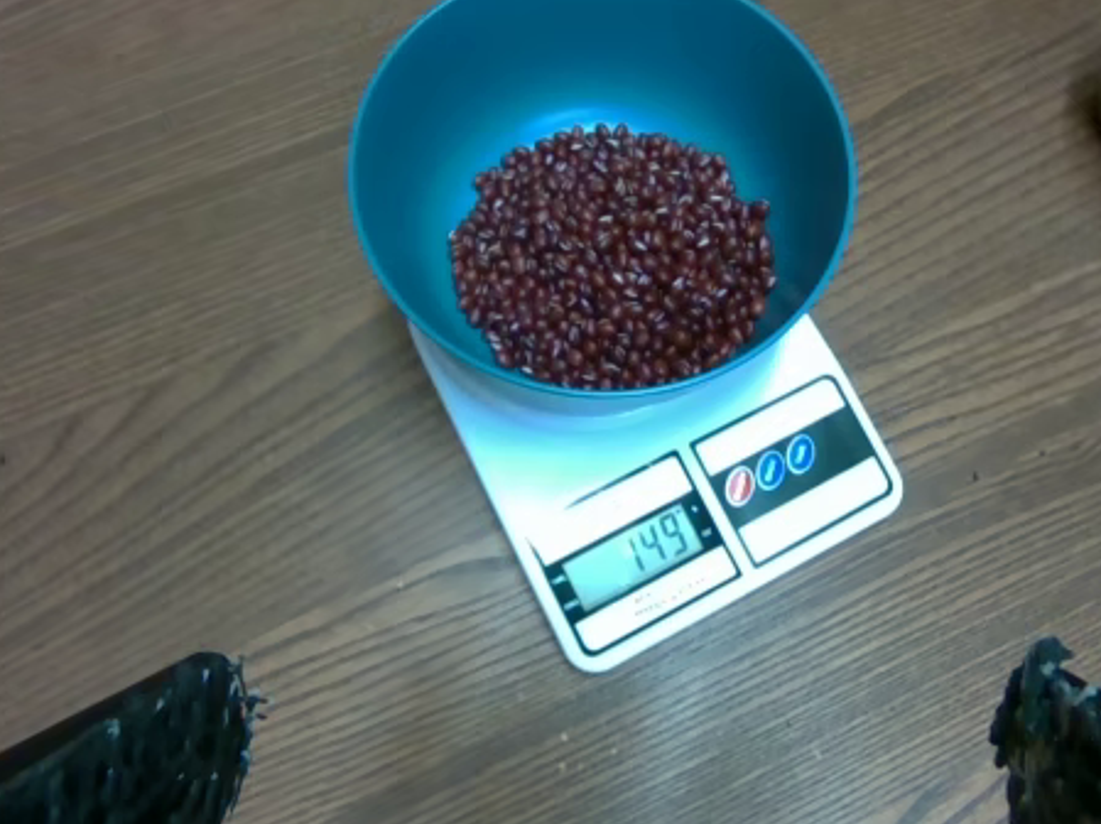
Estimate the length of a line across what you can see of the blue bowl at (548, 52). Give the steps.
Physical span ~ 16.8 cm
Opposite edges: (349, 187), (854, 187)
Apparent span = 854 - 349 = 505 px
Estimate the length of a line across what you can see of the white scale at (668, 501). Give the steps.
Physical span ~ 15.3 cm
Opposite edges: (496, 506), (825, 342)
Apparent span = sqrt((825 - 496)**2 + (506 - 342)**2) = 368 px
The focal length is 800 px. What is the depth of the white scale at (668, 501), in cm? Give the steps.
Distance = focal length * physical span / apparent span = 800 * 15.3 / 368 = 33.3 cm
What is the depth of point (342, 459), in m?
0.337
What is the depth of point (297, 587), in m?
0.321
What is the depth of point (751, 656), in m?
0.321
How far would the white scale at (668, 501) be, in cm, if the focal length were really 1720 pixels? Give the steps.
Distance = focal length * physical span / apparent span = 1720 * 15.3 / 368 = 71.5 cm
